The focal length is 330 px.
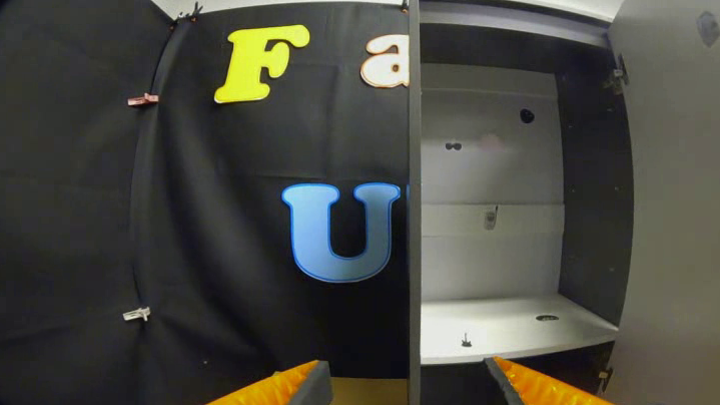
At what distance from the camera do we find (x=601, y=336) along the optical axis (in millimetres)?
365

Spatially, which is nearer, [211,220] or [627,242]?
[627,242]

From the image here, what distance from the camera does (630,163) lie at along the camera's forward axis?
1.258 ft

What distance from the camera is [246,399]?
0.338 feet

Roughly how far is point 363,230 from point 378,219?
53mm

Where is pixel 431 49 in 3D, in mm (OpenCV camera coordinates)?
(132, -350, 565)

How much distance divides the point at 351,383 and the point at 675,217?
899 mm

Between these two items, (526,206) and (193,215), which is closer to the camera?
(526,206)

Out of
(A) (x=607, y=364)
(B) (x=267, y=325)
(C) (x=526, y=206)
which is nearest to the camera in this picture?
(A) (x=607, y=364)

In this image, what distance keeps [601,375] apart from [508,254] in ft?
1.21

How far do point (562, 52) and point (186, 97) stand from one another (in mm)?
1033

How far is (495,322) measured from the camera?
1.666 ft

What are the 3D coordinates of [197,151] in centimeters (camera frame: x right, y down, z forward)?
(-49.0, -17.2, 86.5)

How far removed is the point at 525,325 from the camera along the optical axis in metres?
0.47

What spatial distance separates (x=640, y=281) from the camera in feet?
1.10

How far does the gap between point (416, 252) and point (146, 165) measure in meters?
0.88

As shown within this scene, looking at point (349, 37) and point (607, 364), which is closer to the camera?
point (607, 364)

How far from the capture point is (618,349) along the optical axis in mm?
347

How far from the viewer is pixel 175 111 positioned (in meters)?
0.87

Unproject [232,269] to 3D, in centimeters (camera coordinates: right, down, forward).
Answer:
(-37.0, 21.1, 85.4)

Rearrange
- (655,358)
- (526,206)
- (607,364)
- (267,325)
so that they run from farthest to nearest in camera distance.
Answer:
(267,325) → (526,206) → (607,364) → (655,358)

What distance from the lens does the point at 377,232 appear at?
33.63 inches

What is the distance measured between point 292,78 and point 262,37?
0.22m
